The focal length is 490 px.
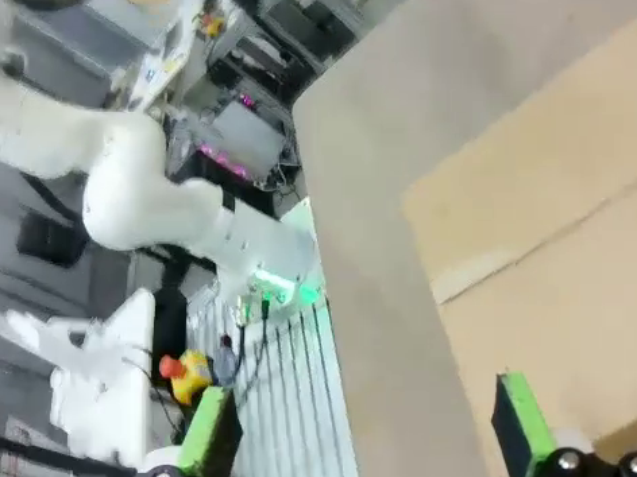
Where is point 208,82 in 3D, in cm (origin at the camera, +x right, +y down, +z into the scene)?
(-53.1, -74.5, 222.1)

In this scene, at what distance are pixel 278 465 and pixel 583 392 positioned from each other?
55.4 centimetres

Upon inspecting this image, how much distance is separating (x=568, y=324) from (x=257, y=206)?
2123 millimetres

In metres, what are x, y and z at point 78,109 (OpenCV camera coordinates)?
(-0.351, -0.189, 0.639)

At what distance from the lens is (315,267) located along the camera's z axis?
2.661 feet

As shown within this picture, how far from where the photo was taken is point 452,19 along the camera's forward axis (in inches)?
25.32

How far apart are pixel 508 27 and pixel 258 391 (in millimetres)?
666

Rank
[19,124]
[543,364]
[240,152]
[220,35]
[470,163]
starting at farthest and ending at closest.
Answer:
[240,152]
[220,35]
[19,124]
[470,163]
[543,364]

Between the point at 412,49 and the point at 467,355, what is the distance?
52.9cm

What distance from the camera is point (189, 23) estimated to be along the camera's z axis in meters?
2.457

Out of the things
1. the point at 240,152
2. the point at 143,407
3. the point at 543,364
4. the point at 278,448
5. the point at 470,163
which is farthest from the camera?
the point at 240,152

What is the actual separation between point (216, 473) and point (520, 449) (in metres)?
0.079

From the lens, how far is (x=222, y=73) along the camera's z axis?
2.039 meters

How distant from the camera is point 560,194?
0.298 meters

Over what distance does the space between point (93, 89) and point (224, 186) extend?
3.421 metres

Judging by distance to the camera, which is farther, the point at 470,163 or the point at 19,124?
the point at 19,124

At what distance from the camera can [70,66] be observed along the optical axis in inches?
178.73

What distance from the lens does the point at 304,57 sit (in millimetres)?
2039

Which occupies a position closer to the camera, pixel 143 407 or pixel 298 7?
pixel 143 407

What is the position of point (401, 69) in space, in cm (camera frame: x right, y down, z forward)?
(11.8, -24.7, 67.3)

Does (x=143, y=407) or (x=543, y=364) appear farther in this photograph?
(x=143, y=407)

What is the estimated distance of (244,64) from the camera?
6.833 feet

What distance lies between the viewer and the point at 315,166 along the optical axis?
71.3 cm
